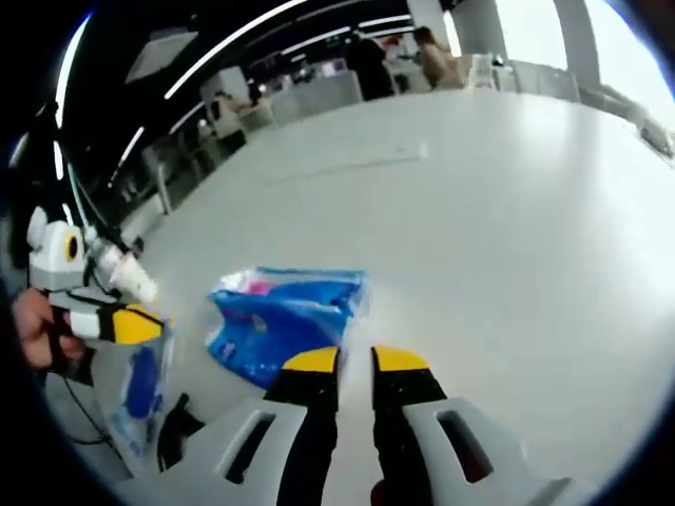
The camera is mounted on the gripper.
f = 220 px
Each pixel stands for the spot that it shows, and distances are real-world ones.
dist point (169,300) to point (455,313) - 36 cm.
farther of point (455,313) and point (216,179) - Point (216,179).
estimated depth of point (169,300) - 25 cm.
